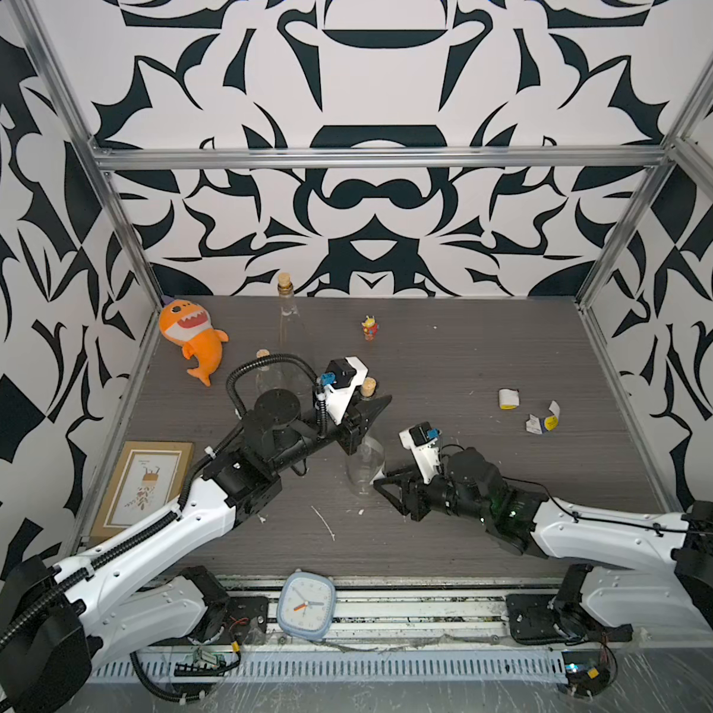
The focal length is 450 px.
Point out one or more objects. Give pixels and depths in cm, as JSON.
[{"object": "clear glass bottle with cork", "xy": [287, 340], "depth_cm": 90.6}, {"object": "orange shark plush toy", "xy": [201, 343], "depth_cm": 106.3}, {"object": "green circuit board", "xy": [587, 672], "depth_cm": 72.0}, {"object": "white slotted cable duct", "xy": [436, 665], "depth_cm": 72.1}]
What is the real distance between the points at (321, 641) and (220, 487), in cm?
39.0
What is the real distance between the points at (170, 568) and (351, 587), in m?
0.415
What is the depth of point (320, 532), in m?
0.853
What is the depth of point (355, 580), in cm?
81.2
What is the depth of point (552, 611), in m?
0.747
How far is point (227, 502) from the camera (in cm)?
53.1
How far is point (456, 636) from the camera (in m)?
0.743
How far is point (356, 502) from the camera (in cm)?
88.6
